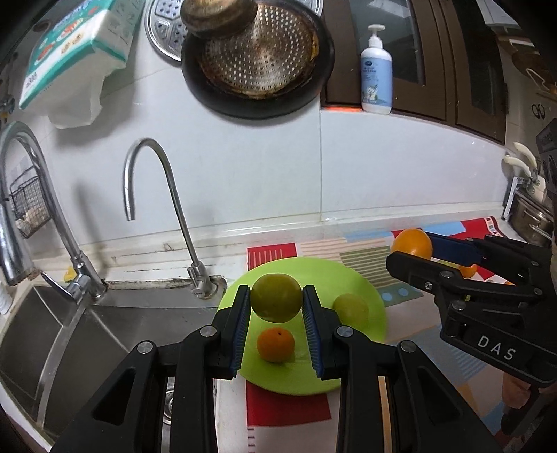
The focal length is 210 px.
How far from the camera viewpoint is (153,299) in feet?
1.101

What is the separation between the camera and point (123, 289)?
35.3 centimetres

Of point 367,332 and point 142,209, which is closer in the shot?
point 367,332

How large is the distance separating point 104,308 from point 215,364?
0.429 m

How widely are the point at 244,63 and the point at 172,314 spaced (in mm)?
395

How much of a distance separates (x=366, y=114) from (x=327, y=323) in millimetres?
356

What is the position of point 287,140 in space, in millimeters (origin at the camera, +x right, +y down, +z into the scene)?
(18, -156, 321)

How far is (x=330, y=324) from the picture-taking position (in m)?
0.083

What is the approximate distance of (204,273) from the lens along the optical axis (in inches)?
13.00

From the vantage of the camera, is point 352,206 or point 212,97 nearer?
point 212,97

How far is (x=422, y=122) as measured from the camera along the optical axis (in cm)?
30.5

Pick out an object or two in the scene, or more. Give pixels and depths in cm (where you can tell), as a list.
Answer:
- sink (70, 335)
- green plate (362, 289): 28.3 cm

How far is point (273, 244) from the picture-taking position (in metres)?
0.402

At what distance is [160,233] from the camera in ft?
1.277

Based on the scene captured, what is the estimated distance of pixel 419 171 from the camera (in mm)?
362

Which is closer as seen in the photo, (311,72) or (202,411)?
(202,411)

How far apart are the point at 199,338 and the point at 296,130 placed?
326 mm

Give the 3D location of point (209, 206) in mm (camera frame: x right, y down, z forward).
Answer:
(-120, -55, 371)
